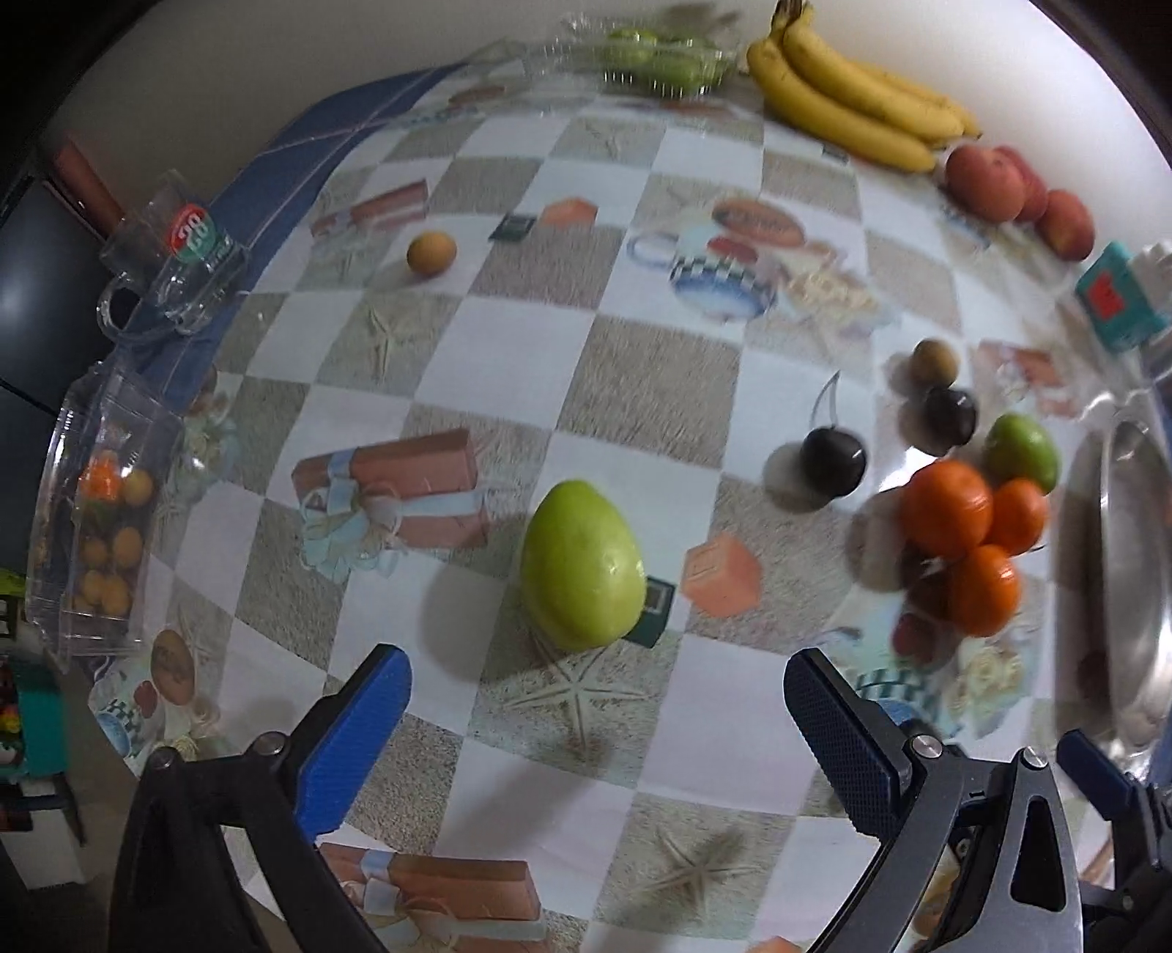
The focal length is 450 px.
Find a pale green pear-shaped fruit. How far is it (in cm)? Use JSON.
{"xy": [584, 564], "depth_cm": 13.0}
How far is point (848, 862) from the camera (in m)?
0.126
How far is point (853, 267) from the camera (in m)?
0.190
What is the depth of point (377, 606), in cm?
16.5
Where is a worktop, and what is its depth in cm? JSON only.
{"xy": [645, 366], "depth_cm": 18.2}
